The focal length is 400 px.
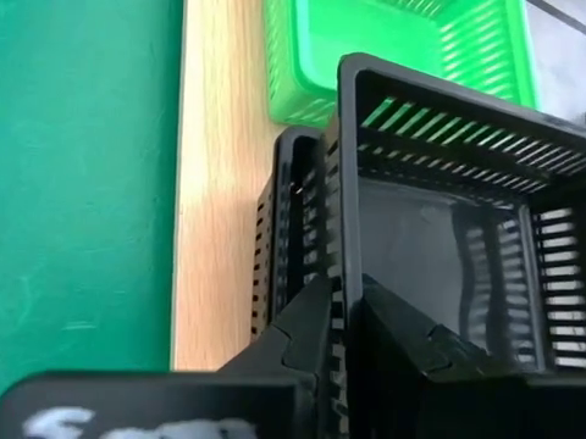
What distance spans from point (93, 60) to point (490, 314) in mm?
239

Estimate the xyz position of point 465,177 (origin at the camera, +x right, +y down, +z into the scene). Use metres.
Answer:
(0.079, -0.019, 0.179)

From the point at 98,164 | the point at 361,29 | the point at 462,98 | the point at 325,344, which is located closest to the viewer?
the point at 325,344

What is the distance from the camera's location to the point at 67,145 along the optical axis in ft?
0.658

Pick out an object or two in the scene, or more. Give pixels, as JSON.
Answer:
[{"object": "black plastic mesh basket", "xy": [465, 232]}]

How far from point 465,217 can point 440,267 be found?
30mm

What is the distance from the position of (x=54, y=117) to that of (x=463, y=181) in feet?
0.665

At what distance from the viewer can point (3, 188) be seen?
0.185 m

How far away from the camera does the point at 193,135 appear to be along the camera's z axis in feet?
0.601

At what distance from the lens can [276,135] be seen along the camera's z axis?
0.665 feet

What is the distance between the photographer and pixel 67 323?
0.618ft

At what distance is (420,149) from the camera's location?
0.506ft

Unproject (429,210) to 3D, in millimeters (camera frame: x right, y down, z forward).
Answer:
(63, -4, 180)

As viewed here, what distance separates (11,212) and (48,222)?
0.015 metres

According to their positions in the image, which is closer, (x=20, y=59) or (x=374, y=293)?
(x=374, y=293)

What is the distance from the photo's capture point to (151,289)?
20.8 centimetres

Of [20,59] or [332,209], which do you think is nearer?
[332,209]

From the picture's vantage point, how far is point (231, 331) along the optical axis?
0.577 ft
